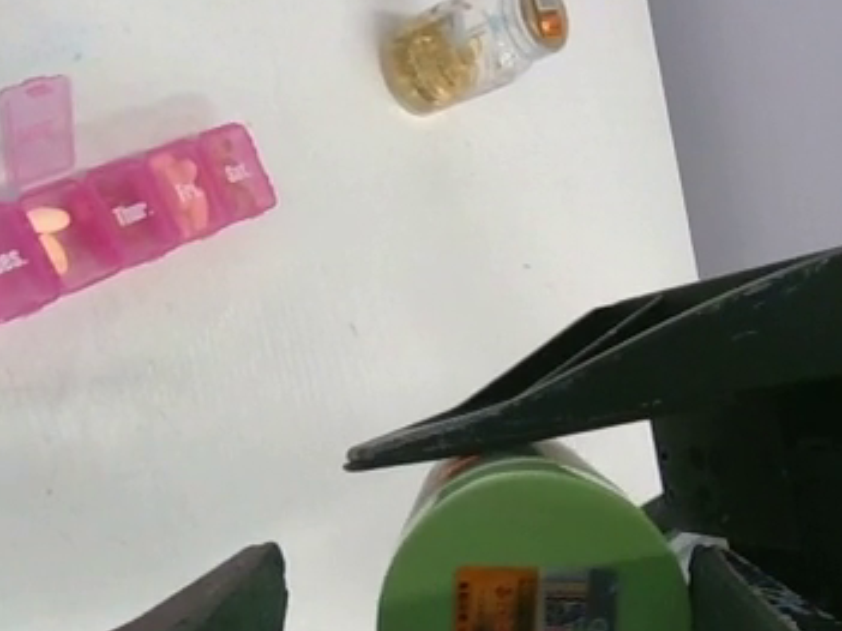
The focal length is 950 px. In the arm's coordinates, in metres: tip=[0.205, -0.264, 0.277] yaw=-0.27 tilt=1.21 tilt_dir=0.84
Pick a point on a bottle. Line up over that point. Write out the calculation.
Bottle: pixel (480, 39)
Spot straight below the gripper: (484, 564)
Gap right in the picture ≈ 0.222 m
Gap up in the picture ≈ 0.263 m
Picture right, in the arm's axes = (cos(yaw), sin(yaw)) = (cos(-0.27), sin(-0.27)) = (0.964, -0.267)
Picture up, in the arm's axes = (-sin(yaw), cos(yaw)) = (0.267, 0.964)
Move = gap right * picture right + gap up * picture up = 0.222 * (0.964, -0.267) + 0.263 * (0.267, 0.964) = (0.284, 0.194) m
Goal = tip + move = (0.205, -0.264) + (0.284, 0.194) = (0.489, -0.070) m
Distance to move = sqrt(0.284^2 + 0.194^2) = 0.344 m
Lined up already (within 0.02 m)? 0.344 >= 0.02, so no
